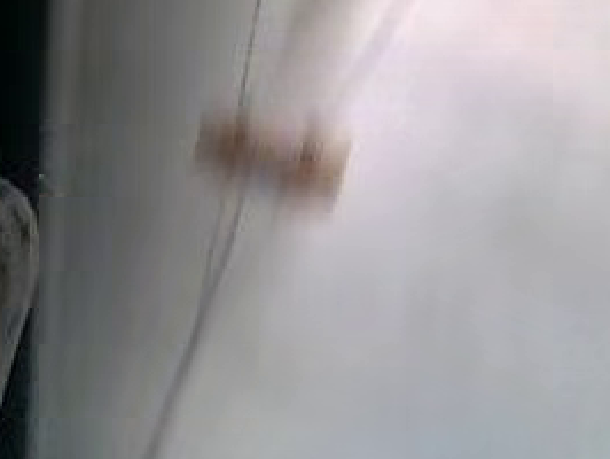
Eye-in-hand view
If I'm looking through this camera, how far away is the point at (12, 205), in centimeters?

9.5 centimeters

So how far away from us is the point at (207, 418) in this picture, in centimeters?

89.0 centimeters

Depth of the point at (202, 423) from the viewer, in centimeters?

88.8 centimeters

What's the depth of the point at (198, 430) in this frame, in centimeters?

88.4 centimeters

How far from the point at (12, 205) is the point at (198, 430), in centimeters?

81.4 centimeters

